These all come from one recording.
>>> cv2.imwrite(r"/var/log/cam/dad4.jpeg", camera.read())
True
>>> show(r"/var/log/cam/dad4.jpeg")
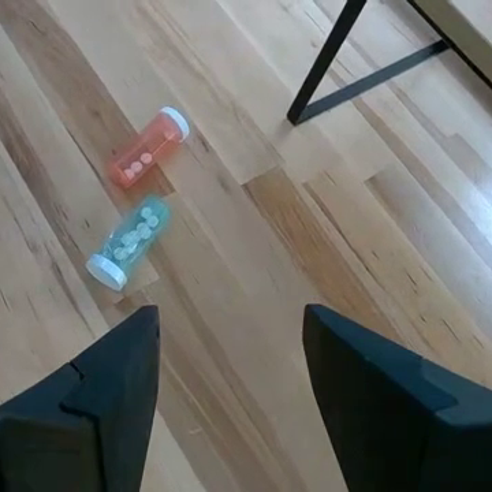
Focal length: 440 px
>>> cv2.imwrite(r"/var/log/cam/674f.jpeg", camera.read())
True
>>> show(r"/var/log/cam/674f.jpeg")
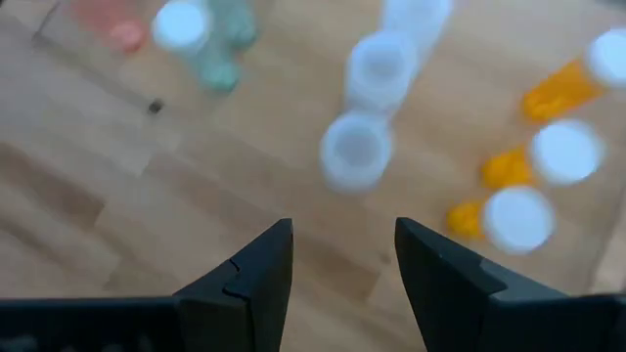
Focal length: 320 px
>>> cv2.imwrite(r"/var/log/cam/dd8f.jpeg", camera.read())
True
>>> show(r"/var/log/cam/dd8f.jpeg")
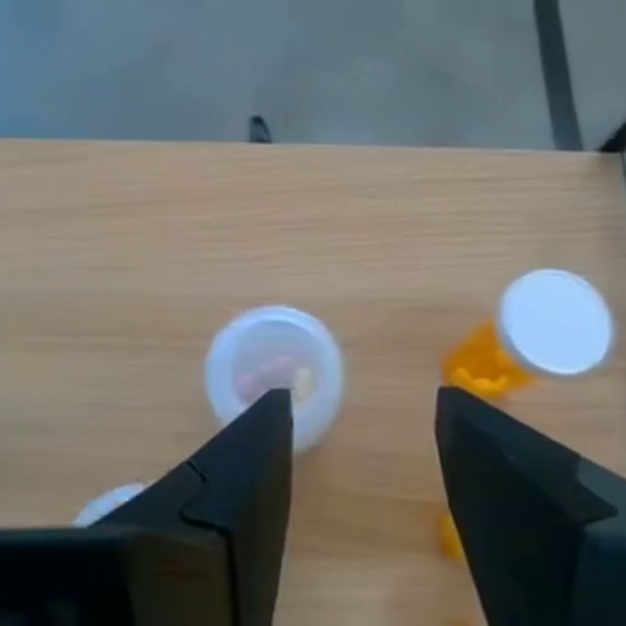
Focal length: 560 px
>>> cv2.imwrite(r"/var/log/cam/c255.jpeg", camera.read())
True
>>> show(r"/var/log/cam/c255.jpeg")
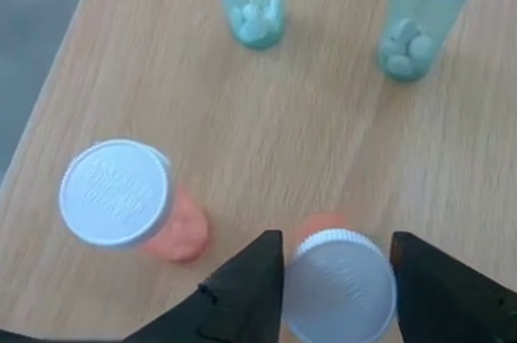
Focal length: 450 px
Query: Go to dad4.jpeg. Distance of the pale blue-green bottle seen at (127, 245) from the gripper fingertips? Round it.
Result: The pale blue-green bottle seen at (127, 245) is 7 inches away.
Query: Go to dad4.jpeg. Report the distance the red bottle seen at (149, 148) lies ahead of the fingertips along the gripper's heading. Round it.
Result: 9 inches ahead.
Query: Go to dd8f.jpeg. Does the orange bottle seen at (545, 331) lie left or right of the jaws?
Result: Right, as far as I can tell.
